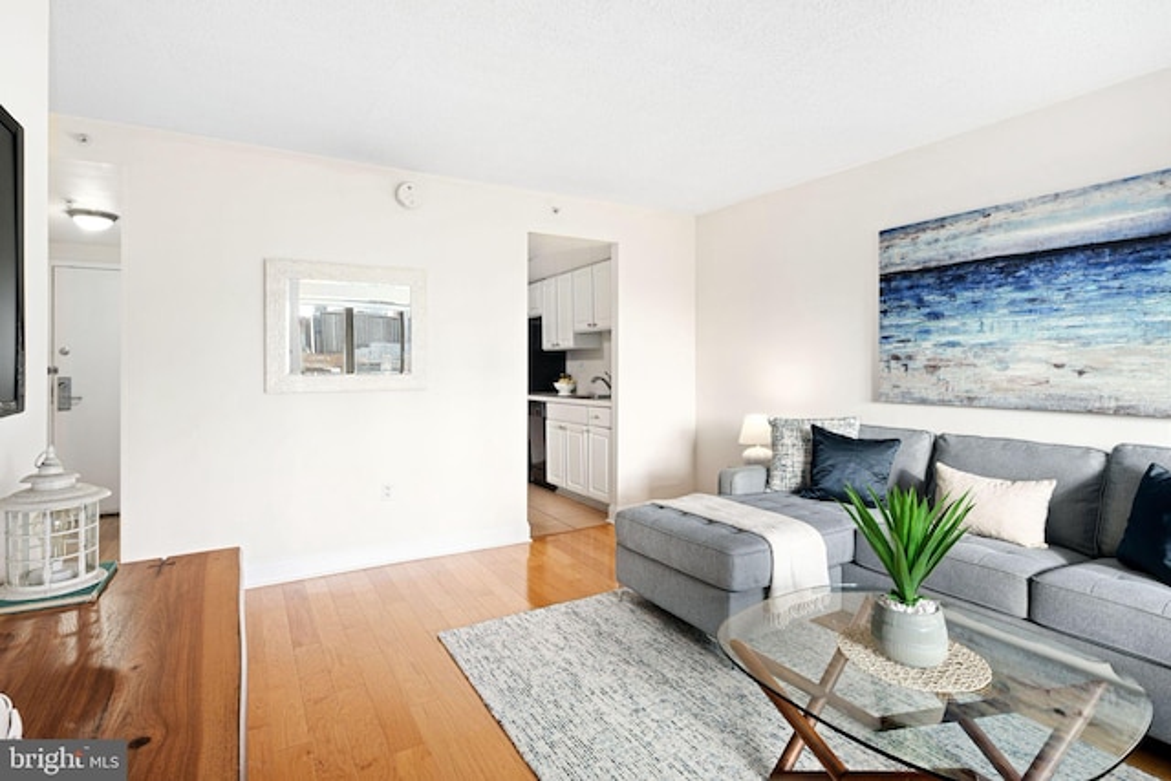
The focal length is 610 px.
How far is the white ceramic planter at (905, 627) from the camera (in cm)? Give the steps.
Edge pixels: (870, 631), (948, 631)
True size ≈ 19.8 cm
Size in the image = 948 − 870 = 78 px
Distance from the camera = focal length × true size / size in the image = 610 × 19.8 / 78 = 154.8 cm
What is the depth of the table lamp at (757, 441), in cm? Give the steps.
Edge pixels: (754, 413), (755, 463)
True size ≈ 31.8 cm
Size in the image = √((755 − 754)² + (463 − 413)²) = 50 px
Distance from the camera = focal length × true size / size in the image = 610 × 31.8 / 50 = 388.0 cm
